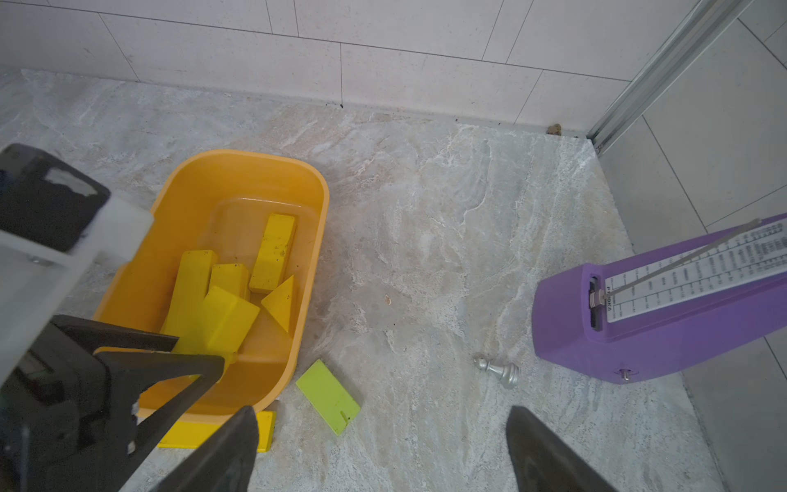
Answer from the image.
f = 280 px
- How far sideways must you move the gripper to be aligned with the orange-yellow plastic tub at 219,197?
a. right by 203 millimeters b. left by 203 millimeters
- b.
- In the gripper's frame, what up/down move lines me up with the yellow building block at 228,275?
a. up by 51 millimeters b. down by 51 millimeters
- b.
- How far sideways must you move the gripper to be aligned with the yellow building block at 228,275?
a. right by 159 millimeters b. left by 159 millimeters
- b.
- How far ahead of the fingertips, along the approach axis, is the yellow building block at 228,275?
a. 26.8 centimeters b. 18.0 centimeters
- b.
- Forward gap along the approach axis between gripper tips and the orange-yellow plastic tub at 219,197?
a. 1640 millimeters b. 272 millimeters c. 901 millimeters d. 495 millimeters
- b.
